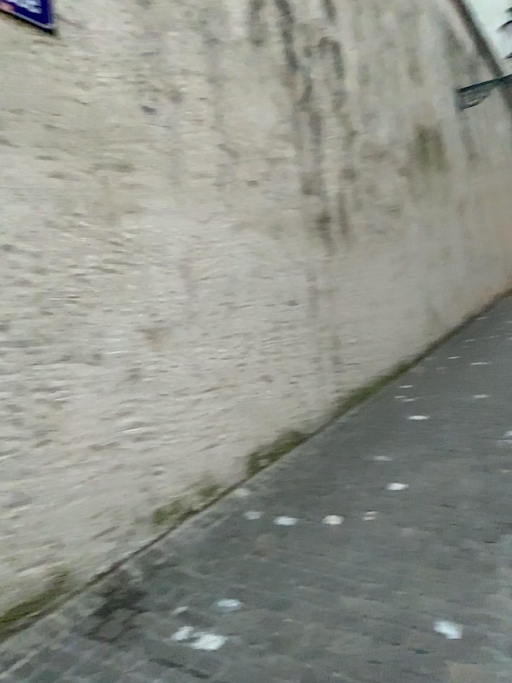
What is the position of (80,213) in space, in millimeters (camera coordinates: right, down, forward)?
(-796, -549, 2582)

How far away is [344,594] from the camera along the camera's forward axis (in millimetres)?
2309

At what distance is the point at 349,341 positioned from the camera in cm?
480

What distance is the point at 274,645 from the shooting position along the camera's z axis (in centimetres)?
204

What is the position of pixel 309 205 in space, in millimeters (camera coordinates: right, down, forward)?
(420, -992, 4375)

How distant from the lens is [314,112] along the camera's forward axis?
454 cm

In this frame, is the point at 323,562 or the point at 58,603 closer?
the point at 58,603

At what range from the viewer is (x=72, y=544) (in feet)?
7.81

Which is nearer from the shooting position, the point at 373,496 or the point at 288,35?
the point at 373,496

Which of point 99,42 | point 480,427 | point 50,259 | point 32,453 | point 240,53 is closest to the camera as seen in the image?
point 32,453

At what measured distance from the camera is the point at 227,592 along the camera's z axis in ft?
7.82

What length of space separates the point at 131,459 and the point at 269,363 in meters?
1.32

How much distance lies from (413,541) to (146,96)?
2619mm

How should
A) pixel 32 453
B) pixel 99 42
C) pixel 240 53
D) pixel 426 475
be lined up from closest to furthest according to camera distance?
pixel 32 453, pixel 99 42, pixel 426 475, pixel 240 53

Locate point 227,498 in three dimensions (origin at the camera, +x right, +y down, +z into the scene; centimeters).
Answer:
(-16, 95, 326)

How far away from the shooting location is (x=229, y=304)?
11.3ft

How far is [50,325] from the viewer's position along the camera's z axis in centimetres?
240

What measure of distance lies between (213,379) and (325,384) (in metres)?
1.38

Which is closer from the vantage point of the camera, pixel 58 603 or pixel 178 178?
pixel 58 603

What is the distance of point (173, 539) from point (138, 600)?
478 millimetres

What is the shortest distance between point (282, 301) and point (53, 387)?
1943 millimetres

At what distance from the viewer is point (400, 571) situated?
8.03 feet

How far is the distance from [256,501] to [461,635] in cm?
139
